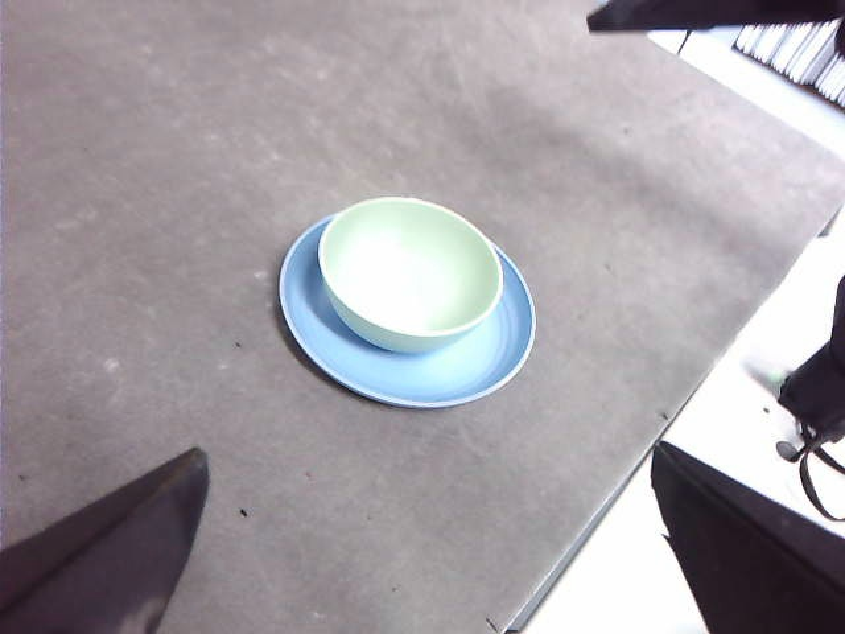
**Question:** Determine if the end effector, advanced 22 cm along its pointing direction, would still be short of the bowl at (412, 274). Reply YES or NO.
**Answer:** YES.

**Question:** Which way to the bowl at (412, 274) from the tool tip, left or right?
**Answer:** Left.

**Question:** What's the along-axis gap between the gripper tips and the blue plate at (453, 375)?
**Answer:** 29.8 cm.

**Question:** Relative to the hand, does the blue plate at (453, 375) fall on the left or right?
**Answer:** Right.

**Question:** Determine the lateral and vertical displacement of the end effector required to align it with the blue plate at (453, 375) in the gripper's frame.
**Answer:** 1.5 cm to the right / 12.6 cm down.

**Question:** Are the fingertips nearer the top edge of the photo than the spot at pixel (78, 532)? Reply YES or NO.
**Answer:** YES.

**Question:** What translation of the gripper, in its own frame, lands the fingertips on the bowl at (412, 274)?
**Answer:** 1.8 cm to the left / 7.2 cm down / 38.5 cm forward.

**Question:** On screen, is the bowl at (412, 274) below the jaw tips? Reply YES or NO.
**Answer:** NO.

